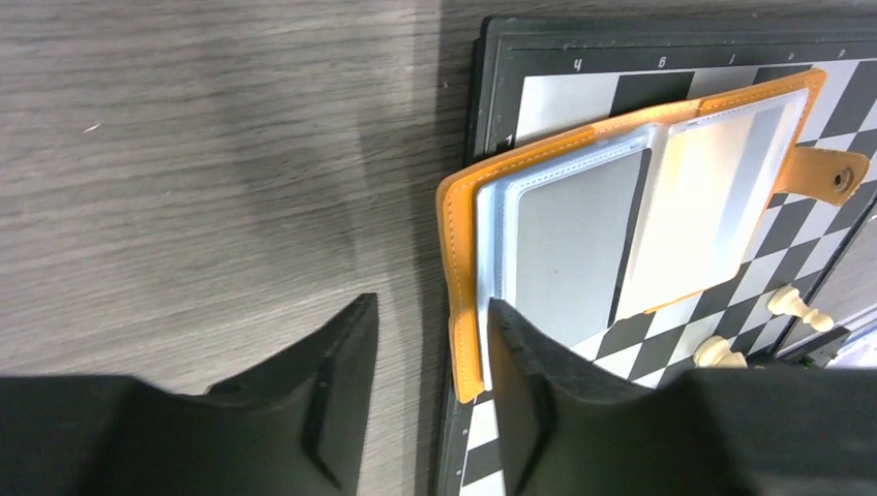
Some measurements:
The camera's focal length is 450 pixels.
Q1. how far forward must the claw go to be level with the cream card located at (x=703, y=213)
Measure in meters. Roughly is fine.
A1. Approx. 0.04 meters.

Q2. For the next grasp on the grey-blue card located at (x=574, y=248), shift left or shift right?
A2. It's right for the grey-blue card located at (x=574, y=248).

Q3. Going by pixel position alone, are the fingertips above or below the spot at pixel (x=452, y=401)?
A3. In the shot, the fingertips are above the spot at pixel (x=452, y=401).

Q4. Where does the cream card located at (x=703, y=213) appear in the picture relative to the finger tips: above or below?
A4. In the picture, the cream card located at (x=703, y=213) is above the finger tips.

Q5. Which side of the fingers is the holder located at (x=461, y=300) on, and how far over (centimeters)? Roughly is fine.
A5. That's 1 centimeter right.

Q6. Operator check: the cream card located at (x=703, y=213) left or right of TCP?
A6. Pretty sure it's right.

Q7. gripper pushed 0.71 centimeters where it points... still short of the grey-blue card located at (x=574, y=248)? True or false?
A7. True

